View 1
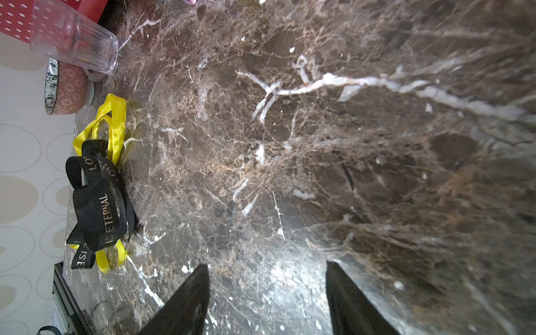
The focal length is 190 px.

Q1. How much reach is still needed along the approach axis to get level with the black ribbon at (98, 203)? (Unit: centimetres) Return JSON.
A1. {"estimate_cm": 17.8}

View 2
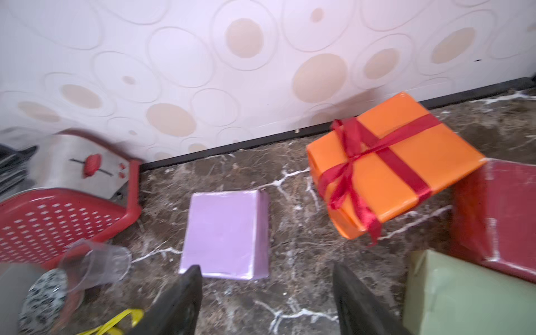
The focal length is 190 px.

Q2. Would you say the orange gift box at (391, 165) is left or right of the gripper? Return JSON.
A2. {"estimate": "right"}

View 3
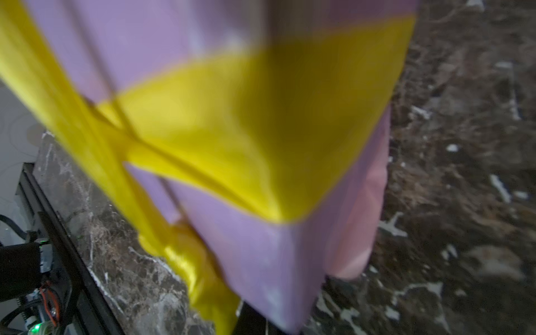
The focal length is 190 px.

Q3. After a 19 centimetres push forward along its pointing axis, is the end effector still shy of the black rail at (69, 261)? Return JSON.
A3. {"estimate": false}

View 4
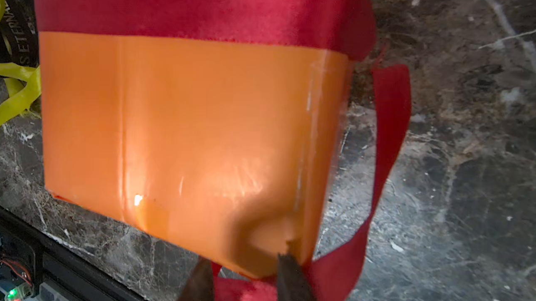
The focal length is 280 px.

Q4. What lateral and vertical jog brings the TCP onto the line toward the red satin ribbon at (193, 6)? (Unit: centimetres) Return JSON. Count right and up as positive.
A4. {"right_cm": -1.8, "up_cm": 7.5}

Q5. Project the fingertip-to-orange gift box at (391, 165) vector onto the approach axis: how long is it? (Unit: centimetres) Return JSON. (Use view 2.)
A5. {"estimate_cm": 16.5}

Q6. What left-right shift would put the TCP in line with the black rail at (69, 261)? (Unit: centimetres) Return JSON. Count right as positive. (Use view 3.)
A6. {"right_cm": -26.0}

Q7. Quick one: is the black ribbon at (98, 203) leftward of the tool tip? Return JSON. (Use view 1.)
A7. {"estimate": true}

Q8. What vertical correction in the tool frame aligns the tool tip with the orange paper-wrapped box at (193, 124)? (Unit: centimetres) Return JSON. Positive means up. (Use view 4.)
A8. {"up_cm": 3.8}

